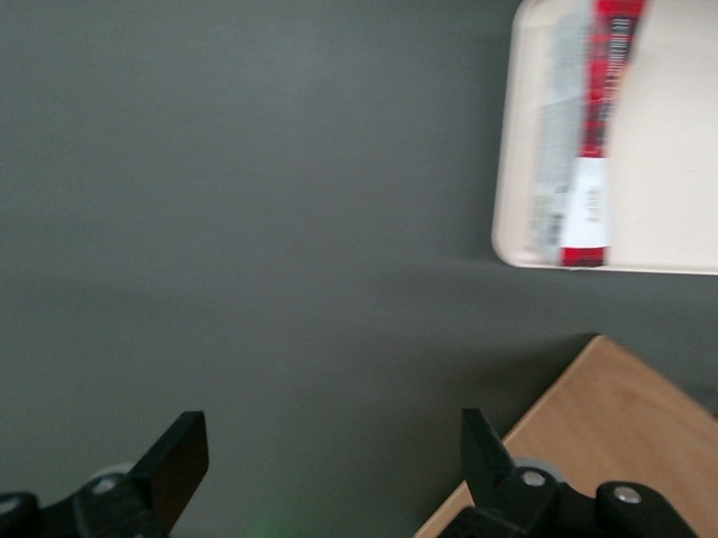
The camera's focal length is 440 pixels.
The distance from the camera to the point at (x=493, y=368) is 50cm.
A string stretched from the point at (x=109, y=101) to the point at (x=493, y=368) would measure 51cm.
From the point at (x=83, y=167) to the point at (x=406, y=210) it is 35cm.
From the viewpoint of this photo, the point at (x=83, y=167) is 47cm away.
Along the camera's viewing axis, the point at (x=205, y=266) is 49cm out.
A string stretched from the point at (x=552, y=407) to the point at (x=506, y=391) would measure 5cm.
